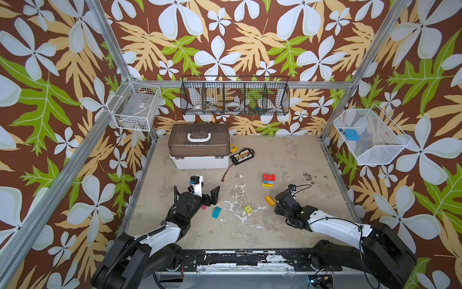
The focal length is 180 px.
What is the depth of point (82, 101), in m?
0.643
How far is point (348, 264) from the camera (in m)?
0.548
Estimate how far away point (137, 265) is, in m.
0.421
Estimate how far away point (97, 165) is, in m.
0.721
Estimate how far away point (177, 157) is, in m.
0.940
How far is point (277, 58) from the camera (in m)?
0.861
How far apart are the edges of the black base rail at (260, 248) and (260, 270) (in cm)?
8.2
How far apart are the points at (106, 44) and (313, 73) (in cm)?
99.5
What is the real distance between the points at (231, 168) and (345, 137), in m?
0.621
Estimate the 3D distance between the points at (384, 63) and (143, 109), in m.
1.120
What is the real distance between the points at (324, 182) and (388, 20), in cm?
77.9
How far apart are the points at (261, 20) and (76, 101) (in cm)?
77.9
